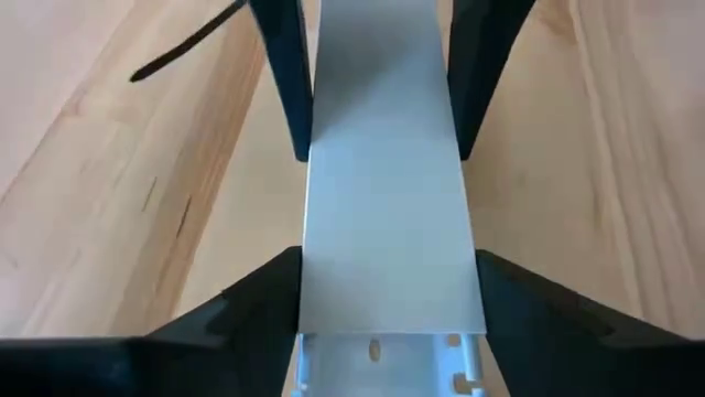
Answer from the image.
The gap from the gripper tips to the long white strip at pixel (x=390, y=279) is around 1.1 cm.
